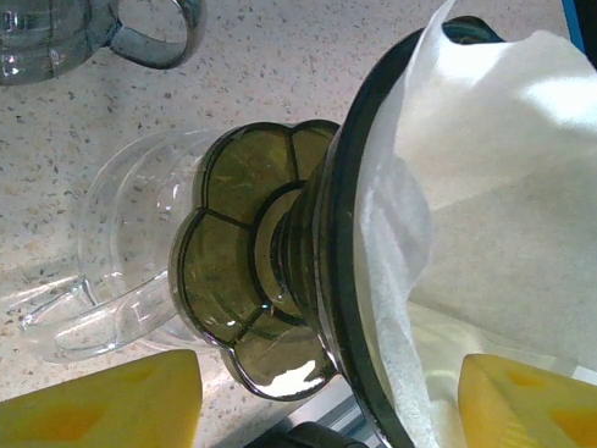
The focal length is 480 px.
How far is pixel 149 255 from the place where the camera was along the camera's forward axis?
23.5 cm

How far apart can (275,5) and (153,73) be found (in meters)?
0.098

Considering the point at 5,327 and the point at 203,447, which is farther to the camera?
the point at 203,447

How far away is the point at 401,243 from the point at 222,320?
78mm

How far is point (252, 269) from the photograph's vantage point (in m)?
0.152

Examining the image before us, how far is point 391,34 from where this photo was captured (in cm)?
35.7

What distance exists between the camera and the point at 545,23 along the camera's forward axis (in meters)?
0.524

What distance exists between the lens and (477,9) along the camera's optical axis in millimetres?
437

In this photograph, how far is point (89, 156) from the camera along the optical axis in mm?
222

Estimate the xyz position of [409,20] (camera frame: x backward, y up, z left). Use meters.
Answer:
(-0.372, 0.165, -0.090)

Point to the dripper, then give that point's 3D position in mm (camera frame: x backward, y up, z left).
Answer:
[261,265], at (-154, -13, 12)

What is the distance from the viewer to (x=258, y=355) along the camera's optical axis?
152 millimetres

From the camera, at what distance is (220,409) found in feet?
0.825

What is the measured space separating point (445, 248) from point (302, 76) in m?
0.193

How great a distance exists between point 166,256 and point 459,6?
1.152 ft

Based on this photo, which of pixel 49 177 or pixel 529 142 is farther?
pixel 49 177

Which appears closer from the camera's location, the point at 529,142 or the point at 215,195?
the point at 529,142

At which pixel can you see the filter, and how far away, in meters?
(506, 192), 0.135 meters

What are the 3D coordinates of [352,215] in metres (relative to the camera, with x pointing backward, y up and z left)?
(-0.077, 0.001, -0.009)
